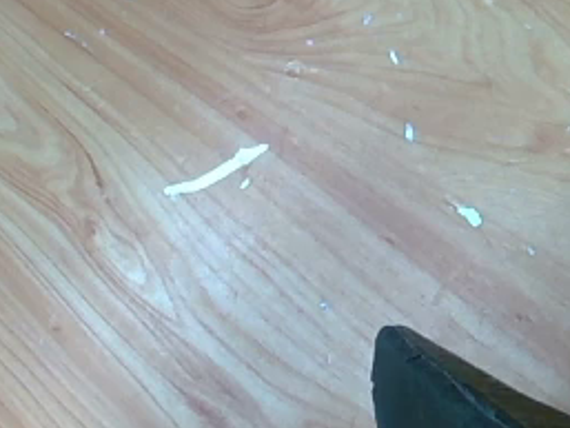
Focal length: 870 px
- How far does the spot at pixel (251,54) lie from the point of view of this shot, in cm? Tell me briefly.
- Estimated at 24.6 cm.
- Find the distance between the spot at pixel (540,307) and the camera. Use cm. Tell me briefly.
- Somewhere near 19.4 cm.
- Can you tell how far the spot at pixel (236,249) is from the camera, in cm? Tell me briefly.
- Roughly 23.1 cm from the viewpoint.
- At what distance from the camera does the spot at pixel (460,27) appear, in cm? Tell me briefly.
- 21.9 cm from the camera.
